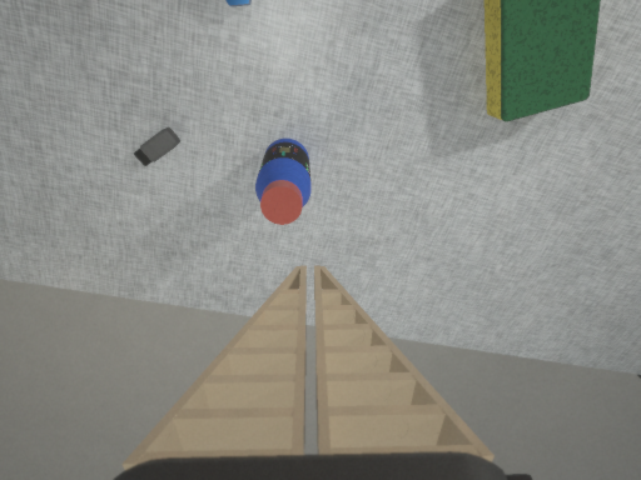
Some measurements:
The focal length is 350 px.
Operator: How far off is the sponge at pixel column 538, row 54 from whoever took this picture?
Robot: About 10.9 inches from the camera.
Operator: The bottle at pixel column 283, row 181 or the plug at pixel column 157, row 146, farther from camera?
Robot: The plug is the farther one.
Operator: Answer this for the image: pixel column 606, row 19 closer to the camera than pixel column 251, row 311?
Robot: Yes.
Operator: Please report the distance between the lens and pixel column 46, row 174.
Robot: Somewhere near 13.3 inches.
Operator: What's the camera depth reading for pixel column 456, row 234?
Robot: It's 15.6 inches away.
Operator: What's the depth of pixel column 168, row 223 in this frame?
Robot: It's 14.6 inches away.
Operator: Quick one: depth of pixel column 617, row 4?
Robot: Its depth is about 11.5 inches.
